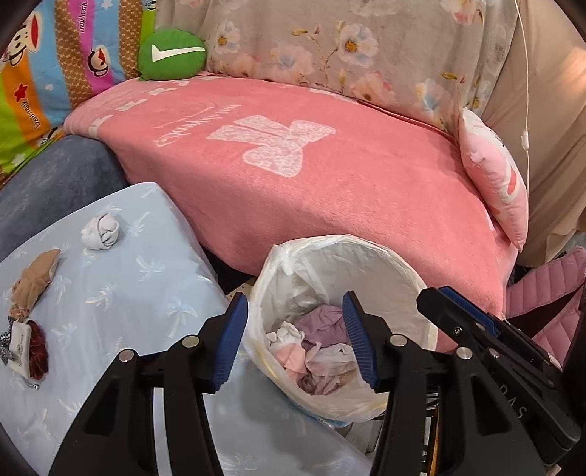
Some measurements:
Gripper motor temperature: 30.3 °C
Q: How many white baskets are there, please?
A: Just one.
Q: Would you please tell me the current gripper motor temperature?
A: The gripper motor temperature is 30.3 °C.
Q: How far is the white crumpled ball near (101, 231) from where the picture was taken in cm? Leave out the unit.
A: 25
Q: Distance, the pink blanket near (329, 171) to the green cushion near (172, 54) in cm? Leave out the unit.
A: 101
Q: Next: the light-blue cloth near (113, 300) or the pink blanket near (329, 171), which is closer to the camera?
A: light-blue cloth
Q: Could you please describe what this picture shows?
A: A black robotic gripper is positioned in a bedroom near a bed with a pink cover, a table draped in pale blue cloth with a few small items on it, and a white basket holding some fabric.
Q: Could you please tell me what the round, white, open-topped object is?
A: It is a basket or tub with some cloth inside.
